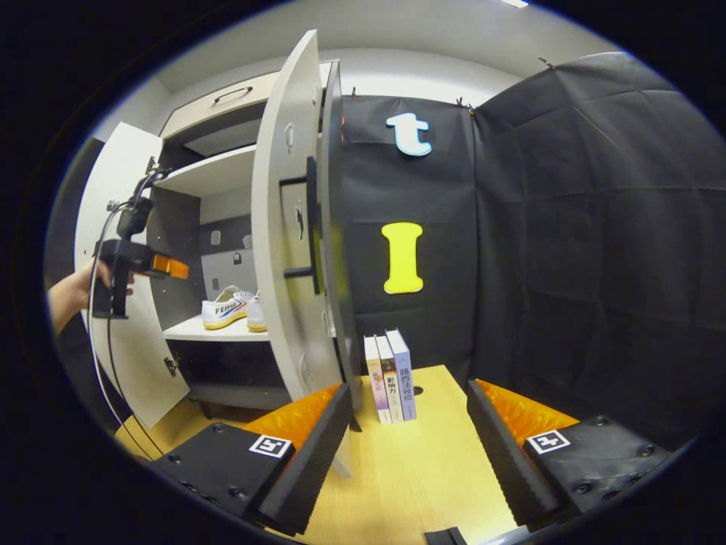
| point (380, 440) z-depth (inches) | 17 |
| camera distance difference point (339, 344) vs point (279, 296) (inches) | 10 |
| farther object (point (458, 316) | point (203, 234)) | point (458, 316) |
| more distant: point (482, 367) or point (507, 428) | point (482, 367) |
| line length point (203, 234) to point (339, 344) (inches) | 26 |
